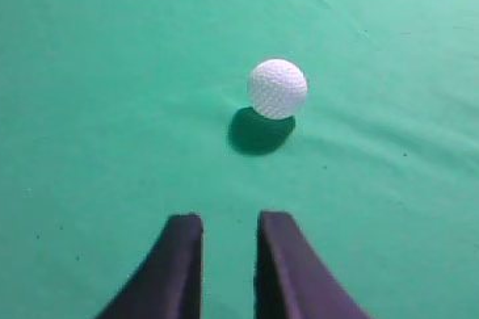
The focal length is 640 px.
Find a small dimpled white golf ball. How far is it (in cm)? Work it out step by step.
Position in the image: (278, 88)
Opposite edges: (248, 89), (307, 89)
Span in the image = 307 − 248 = 59 px
Physical span ≈ 3.8 cm
Depth = focal length × physical span ÷ span in the image = 640 × 3.8 ÷ 59 = 41.2 cm
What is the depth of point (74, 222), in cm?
36.5
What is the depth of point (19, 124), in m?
0.429
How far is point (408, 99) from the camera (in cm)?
45.3
